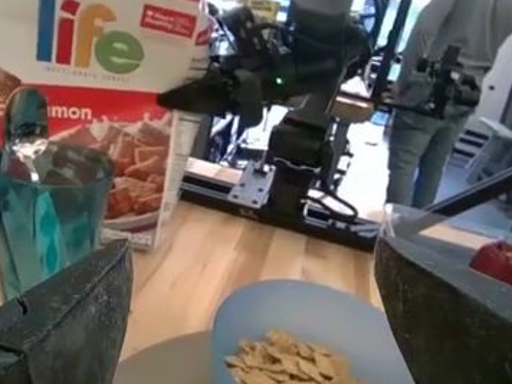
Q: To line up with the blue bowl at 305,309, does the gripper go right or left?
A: Right
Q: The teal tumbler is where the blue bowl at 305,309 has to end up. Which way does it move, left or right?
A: Left
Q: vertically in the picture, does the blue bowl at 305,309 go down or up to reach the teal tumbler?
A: Up
